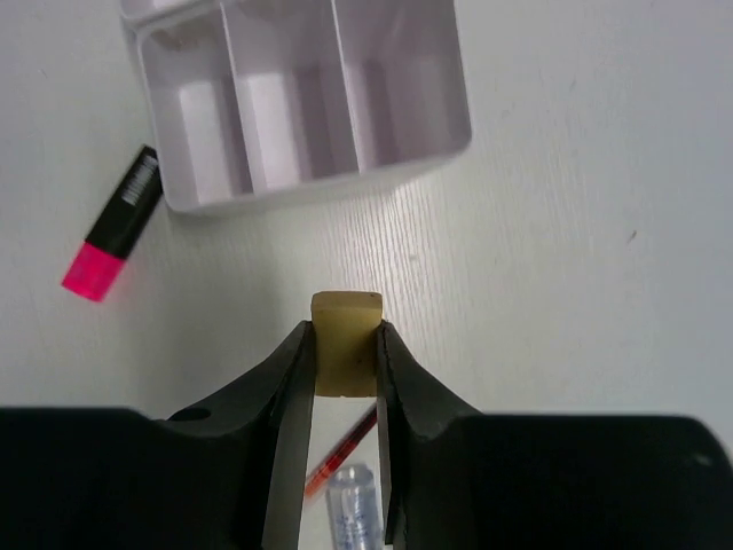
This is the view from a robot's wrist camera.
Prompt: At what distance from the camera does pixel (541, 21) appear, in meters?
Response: 0.329 m

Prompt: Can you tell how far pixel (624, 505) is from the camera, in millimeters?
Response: 30 mm

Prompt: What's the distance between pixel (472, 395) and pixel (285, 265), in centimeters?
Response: 17.1 cm

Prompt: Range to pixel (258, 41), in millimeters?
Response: 257 mm

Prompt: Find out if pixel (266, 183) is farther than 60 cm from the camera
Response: No

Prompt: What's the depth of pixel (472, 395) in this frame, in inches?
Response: 13.4 in

